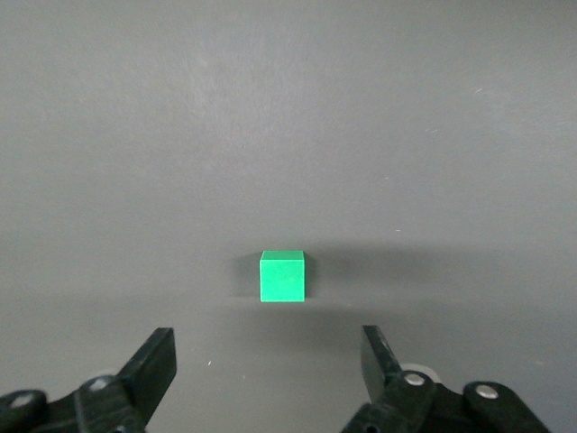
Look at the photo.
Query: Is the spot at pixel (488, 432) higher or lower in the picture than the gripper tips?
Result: Lower.
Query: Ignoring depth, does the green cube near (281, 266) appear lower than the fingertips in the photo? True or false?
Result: False.
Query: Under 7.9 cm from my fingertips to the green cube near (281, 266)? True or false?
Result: False.
